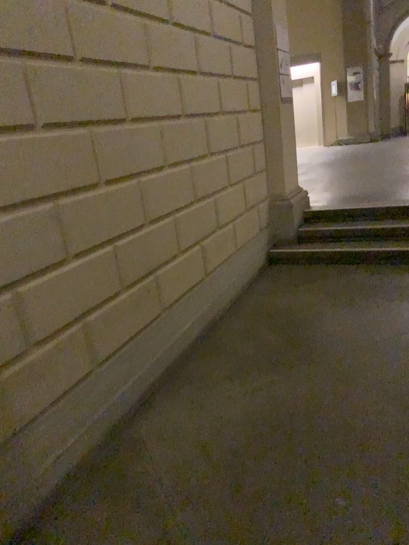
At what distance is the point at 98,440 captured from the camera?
213 centimetres

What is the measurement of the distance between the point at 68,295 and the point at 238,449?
102cm

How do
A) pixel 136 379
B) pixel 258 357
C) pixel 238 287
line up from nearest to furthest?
1. pixel 136 379
2. pixel 258 357
3. pixel 238 287

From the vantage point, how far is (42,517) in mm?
1773

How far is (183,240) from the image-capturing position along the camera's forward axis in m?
3.02

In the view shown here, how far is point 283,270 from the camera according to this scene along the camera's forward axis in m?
4.27

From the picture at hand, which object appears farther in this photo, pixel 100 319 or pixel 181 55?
pixel 181 55

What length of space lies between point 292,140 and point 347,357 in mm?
2825

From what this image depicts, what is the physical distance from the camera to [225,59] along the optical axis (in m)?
3.68

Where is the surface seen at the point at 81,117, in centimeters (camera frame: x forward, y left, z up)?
(206, 56, 68)

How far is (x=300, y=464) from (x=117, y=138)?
1760mm

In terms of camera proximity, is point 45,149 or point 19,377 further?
point 45,149

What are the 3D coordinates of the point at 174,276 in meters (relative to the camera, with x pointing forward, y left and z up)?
(2.91, 0.19, -0.07)

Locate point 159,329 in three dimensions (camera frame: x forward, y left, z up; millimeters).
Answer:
(2701, 262, -380)

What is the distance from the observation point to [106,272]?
2248mm

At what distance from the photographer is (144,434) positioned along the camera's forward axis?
7.19 feet

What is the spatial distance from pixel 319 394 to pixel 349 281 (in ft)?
5.51

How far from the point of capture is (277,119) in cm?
459

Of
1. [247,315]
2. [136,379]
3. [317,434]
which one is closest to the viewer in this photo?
[317,434]

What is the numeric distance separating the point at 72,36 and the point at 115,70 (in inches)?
12.7

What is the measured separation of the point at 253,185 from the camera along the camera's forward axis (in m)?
4.27

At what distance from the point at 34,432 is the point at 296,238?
137 inches
